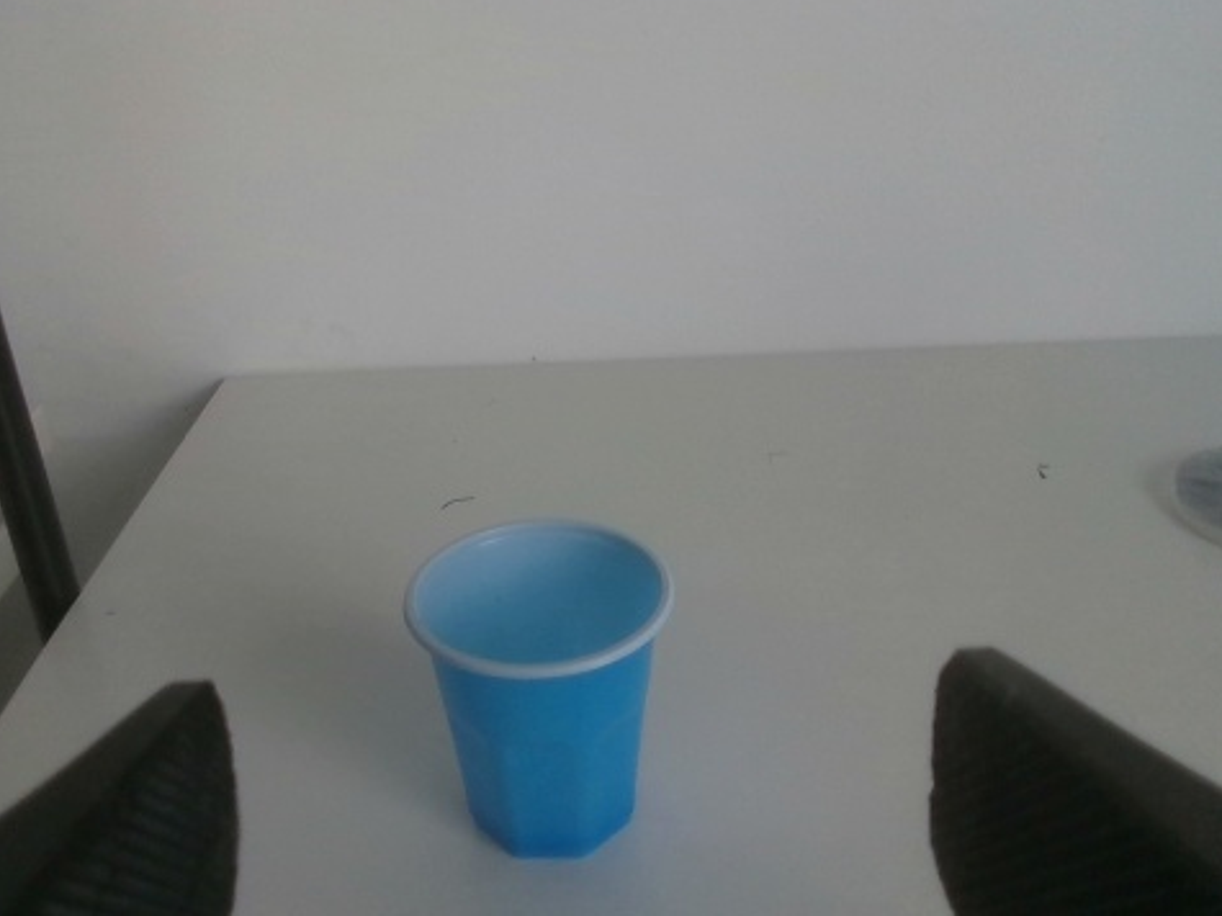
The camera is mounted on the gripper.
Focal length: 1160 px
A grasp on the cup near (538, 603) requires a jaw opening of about 0.06 m.
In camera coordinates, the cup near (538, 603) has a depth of 0.35 m.
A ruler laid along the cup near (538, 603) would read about 0.09 m.
